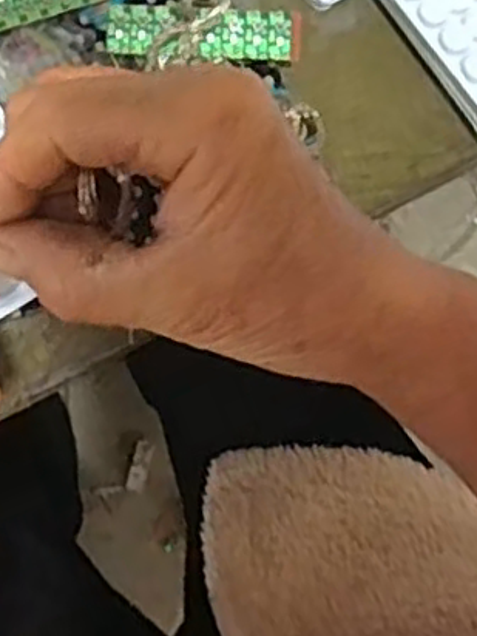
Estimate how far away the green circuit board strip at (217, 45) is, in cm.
40.5
